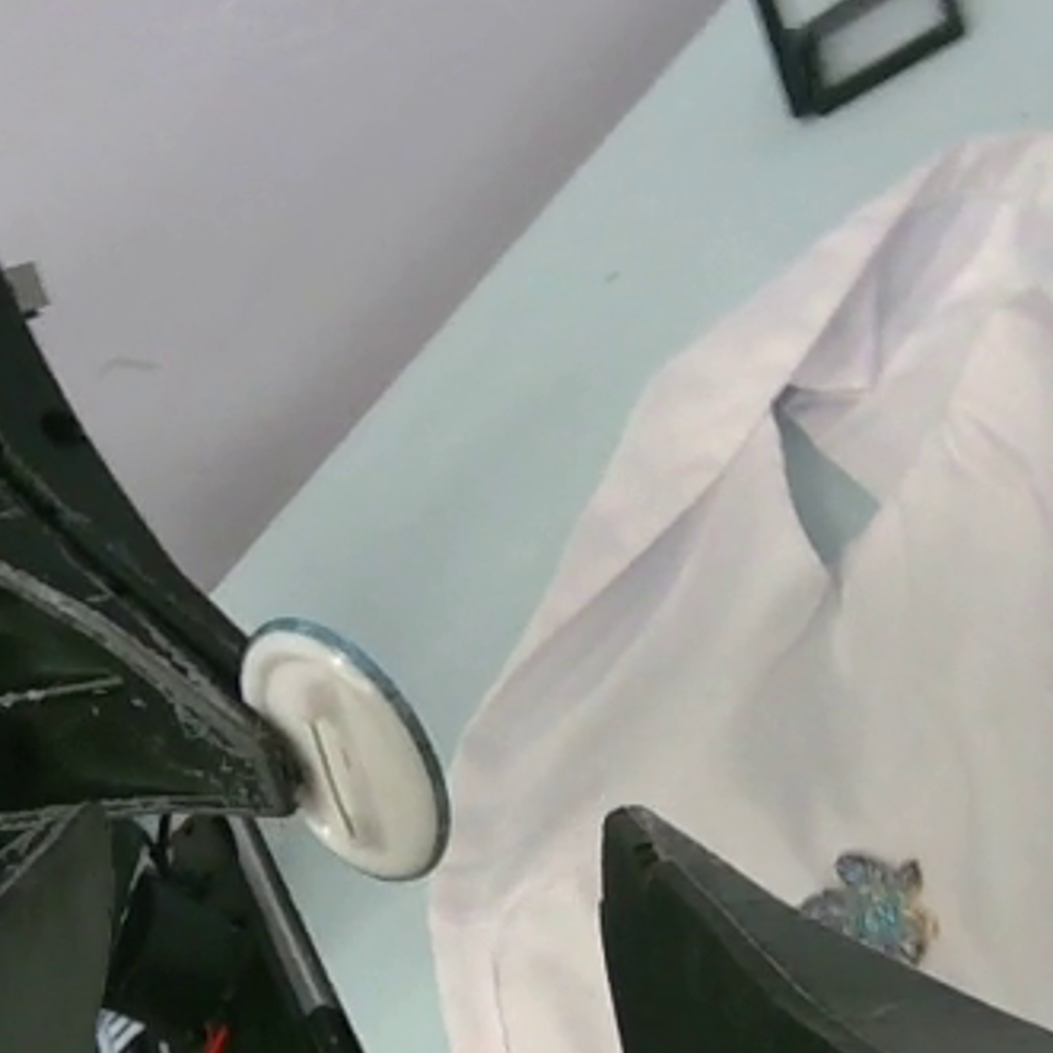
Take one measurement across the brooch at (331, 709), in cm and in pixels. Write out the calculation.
Real size ≈ 4.2 cm
Edges: (288, 617), (412, 879)
Apparent size = √((412 - 288)² + (879 - 617)²) = 290 px
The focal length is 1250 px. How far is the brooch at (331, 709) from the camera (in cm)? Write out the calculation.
Distance = focal length × real size / apparent size = 1250 × 4.2 / 290 = 18.1 cm
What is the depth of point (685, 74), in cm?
68.7
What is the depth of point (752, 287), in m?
0.563
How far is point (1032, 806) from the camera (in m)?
0.359
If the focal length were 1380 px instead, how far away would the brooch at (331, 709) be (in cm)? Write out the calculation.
Distance = focal length × real size / apparent size = 1380 × 4.2 / 290 = 20.0 cm
